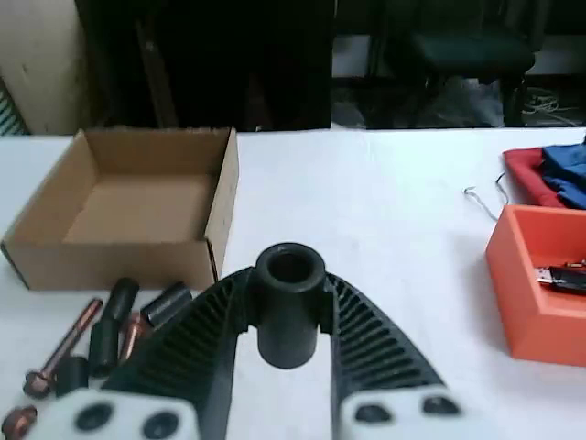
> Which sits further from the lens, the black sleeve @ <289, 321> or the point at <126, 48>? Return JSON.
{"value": "point at <126, 48>"}
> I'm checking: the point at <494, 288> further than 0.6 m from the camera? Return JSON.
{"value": false}
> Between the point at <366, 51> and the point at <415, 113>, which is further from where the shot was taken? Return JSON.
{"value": "point at <366, 51>"}
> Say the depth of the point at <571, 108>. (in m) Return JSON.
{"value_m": 1.79}
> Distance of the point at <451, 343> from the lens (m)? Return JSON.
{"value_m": 0.29}
